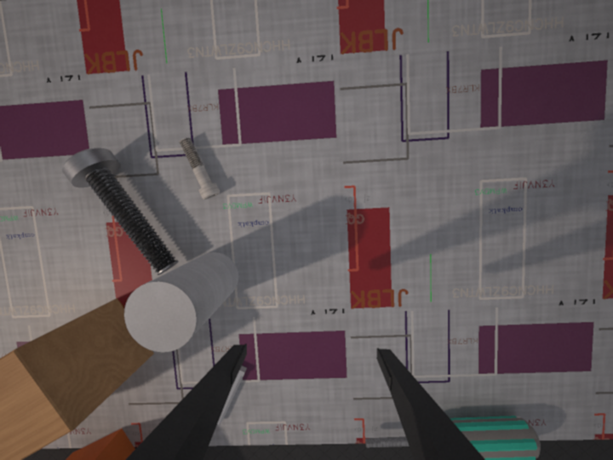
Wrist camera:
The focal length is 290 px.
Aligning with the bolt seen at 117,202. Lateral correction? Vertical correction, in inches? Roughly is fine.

5 left, 3 up

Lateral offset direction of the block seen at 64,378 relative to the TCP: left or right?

left

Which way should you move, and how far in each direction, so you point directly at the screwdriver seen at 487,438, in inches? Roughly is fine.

5 right, 3 down

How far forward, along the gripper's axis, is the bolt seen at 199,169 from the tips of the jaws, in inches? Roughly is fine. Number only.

2

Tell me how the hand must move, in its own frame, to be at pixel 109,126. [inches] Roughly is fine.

6 left, 5 up, 2 forward

